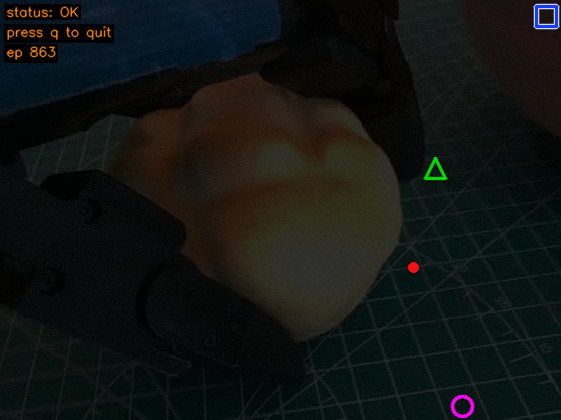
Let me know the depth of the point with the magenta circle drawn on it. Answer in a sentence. I'd estimate 11.9 cm.
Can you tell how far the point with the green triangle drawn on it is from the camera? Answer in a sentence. The camera is 17.9 cm from the point with the green triangle drawn on it.
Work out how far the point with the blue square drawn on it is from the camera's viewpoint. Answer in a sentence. The point with the blue square drawn on it sits about 13.4 cm away.
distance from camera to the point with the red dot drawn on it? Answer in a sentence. The camera is 14.8 cm from the point with the red dot drawn on it.
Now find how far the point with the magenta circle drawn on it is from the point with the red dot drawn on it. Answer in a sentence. My estimate is 4.1 cm.
